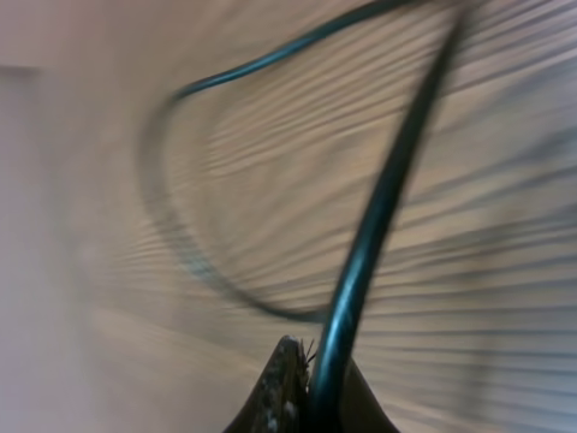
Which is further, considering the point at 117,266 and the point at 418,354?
the point at 117,266

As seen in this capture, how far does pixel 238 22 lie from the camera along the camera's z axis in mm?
212

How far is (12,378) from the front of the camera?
67.4 centimetres

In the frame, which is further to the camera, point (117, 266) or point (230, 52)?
point (117, 266)

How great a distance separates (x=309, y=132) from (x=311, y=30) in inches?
1.76

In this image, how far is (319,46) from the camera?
0.170 m

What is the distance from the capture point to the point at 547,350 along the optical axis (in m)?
0.117

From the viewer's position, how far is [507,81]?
113 mm

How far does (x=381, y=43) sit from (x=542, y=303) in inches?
4.24

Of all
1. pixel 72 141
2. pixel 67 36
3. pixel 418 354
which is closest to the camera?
pixel 418 354

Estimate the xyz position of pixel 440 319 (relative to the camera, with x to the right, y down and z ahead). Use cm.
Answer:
(5.9, 4.0, 14.6)

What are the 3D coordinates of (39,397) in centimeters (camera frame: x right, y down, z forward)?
(-41.8, 30.5, 69.2)

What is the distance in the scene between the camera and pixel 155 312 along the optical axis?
39.1cm

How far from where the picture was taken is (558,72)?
4.04 inches

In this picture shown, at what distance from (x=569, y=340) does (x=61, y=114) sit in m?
0.609

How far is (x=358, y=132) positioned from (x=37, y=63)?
2.034ft

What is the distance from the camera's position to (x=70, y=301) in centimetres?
72.0
